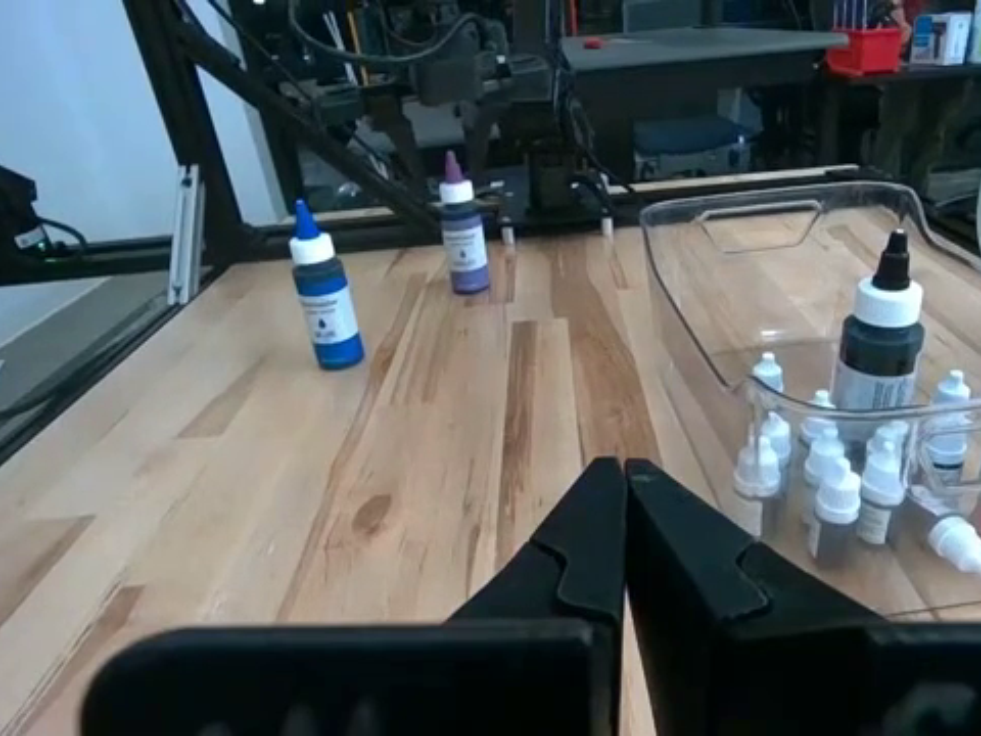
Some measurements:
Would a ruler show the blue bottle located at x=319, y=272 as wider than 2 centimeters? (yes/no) Yes
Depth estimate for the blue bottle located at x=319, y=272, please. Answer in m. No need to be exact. 0.45 meters
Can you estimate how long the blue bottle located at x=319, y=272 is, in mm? 119 millimeters
